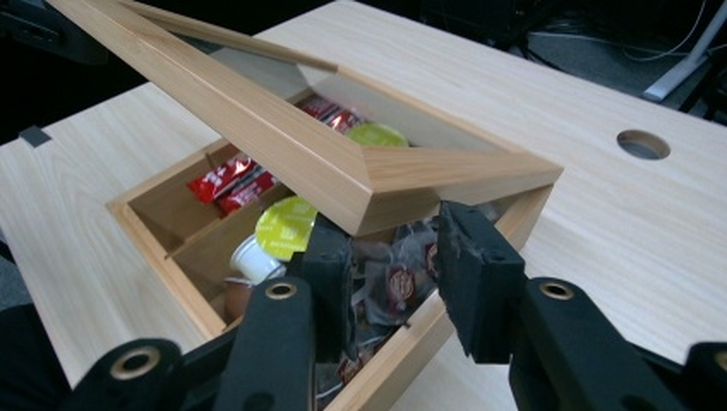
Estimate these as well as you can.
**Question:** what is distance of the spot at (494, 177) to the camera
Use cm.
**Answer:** 15.2cm

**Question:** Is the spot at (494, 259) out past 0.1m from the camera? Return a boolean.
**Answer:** false

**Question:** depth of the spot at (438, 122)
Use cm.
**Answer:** 30.1cm

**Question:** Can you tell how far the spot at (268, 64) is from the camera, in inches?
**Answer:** 11.1in

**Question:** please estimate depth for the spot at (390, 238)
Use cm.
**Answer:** 26.0cm

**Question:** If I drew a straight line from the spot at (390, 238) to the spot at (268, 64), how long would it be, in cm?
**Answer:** 16.1cm

